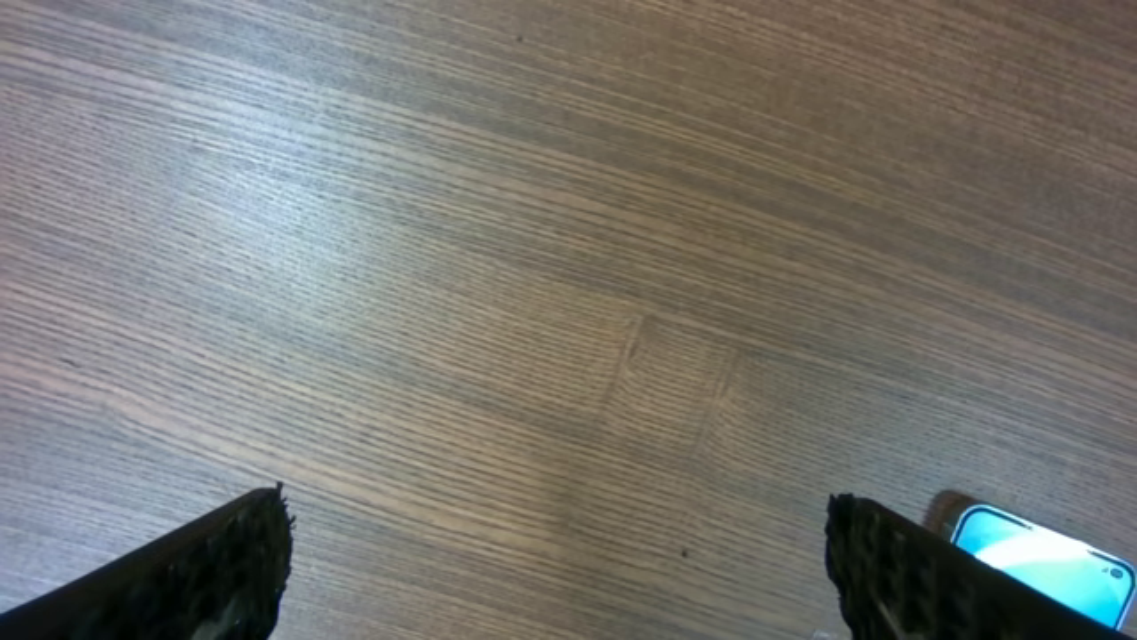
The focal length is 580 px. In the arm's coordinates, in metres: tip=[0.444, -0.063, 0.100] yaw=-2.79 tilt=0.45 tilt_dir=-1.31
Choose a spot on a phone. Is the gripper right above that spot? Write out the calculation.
Phone: at (1088, 578)
Where the gripper would land: (552, 415)
Error right in the picture: about 0.197 m
Error up in the picture: about -0.059 m
Picture right, in the arm's axes = (cos(yaw), sin(yaw)) = (cos(-2.79), sin(-2.79)) = (-0.939, -0.344)
Picture up, in the arm's axes = (-sin(yaw), cos(yaw)) = (0.344, -0.939)
Move = error right * picture right + error up * picture up = 0.197 * (-0.939, -0.344) + (-0.059) * (0.344, -0.939) = (-0.205, -0.012) m
Target = tip + move = (0.444, -0.063) + (-0.205, -0.012) = (0.239, -0.075) m
Length of the move = sqrt((-0.205)^2 + (-0.012)^2) = 0.205 m
Lined up (within 0.02 m)? 0.205 >= 0.02, so no
